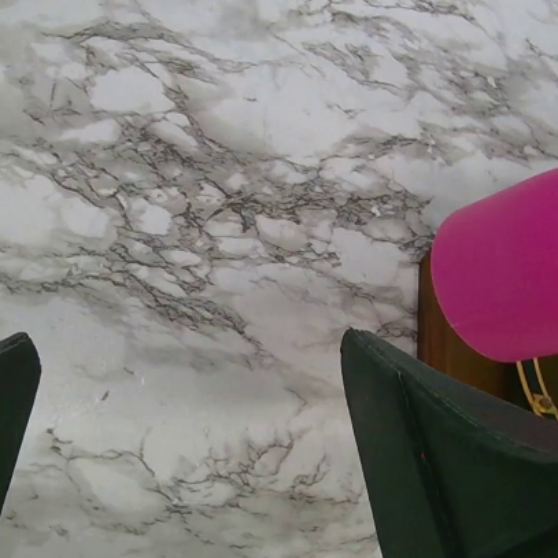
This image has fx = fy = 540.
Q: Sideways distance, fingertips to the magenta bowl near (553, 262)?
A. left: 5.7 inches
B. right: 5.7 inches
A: B
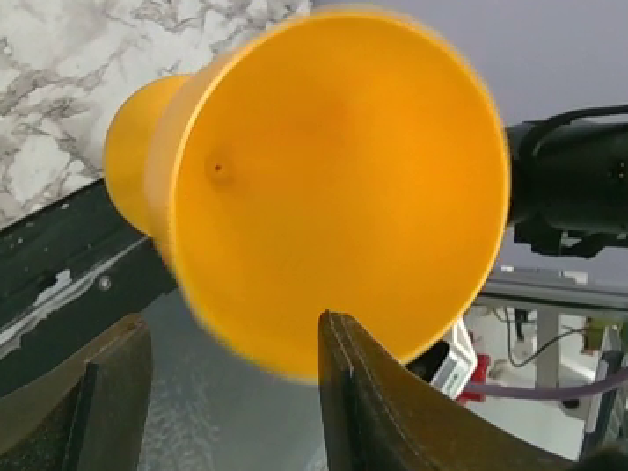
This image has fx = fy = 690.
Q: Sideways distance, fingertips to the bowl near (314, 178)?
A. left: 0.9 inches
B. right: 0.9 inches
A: B
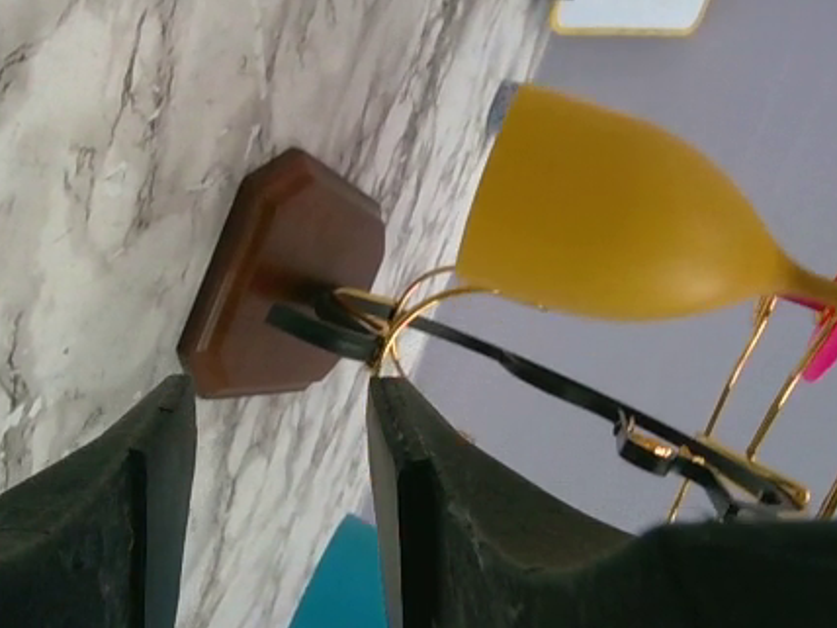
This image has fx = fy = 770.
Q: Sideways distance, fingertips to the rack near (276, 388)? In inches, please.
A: left: 0.6 inches
